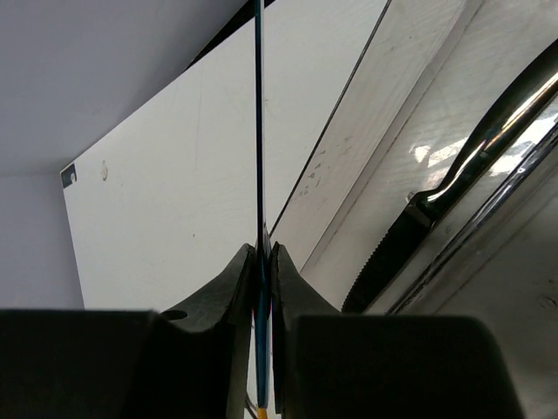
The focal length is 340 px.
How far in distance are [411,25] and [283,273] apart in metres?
0.150

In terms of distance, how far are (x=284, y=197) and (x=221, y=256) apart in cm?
11.0

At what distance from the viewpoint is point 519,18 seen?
0.500ft

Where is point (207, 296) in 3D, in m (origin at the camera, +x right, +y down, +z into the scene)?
(-0.019, 0.021, 0.089)

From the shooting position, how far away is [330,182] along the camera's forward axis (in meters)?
0.210

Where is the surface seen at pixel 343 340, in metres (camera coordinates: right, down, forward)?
(0.006, 0.012, 0.032)

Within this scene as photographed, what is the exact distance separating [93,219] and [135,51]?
388 millimetres

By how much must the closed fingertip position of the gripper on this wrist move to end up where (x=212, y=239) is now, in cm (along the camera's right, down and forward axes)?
(-6.2, 0.9, 20.1)

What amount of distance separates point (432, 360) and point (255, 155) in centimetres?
26.7

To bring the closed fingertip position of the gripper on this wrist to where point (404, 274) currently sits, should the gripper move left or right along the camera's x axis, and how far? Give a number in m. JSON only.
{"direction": "right", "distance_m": 0.082}

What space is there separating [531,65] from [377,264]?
12.9cm

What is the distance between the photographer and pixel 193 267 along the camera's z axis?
0.383m

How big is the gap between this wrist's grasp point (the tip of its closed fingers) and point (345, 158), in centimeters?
8.1

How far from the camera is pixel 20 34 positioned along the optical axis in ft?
0.851

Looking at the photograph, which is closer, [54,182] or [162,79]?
[162,79]

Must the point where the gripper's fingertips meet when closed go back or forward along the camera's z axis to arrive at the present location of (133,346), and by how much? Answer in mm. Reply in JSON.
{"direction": "back", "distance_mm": 117}

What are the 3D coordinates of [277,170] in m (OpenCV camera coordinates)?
(-0.001, -0.035, 0.272)

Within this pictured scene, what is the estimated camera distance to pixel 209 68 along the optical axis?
1.036ft

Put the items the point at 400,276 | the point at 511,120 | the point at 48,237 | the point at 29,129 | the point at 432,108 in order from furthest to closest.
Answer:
the point at 48,237 > the point at 29,129 > the point at 400,276 > the point at 432,108 > the point at 511,120

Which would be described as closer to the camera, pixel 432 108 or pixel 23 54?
pixel 432 108

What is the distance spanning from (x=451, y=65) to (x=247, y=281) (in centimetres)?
15.5

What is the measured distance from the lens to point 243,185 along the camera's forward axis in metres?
0.305

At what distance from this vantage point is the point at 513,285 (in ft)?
0.549

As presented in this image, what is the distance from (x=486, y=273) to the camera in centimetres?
17.5

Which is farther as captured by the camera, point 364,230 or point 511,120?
point 364,230

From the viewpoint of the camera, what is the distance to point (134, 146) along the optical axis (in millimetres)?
449

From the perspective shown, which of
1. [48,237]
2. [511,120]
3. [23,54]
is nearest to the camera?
[511,120]
